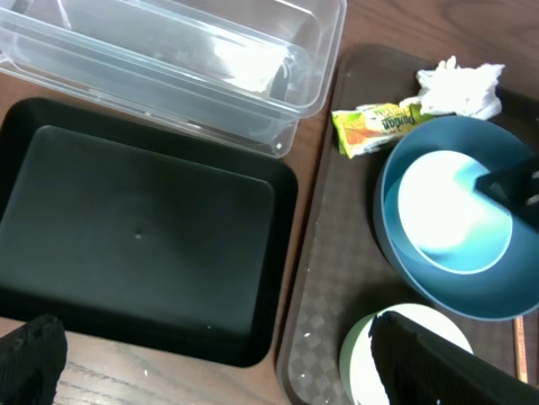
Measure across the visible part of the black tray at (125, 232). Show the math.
Actual span ≈ 19.5 cm
Edge pixels: (101, 336), (145, 126)
Apparent span = √((145 − 101)² + (336 − 126)²) = 215 px
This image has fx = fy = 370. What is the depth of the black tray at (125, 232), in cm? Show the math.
Distance from the camera = focal length × actual span / apparent span = 370 × 19.5 / 215 = 33.6 cm
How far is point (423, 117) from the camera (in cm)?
40.7
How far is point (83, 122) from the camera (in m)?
0.349
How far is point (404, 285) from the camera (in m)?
0.373
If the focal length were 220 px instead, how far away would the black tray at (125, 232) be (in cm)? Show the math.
Distance from the camera = focal length × actual span / apparent span = 220 × 19.5 / 215 = 20.0 cm
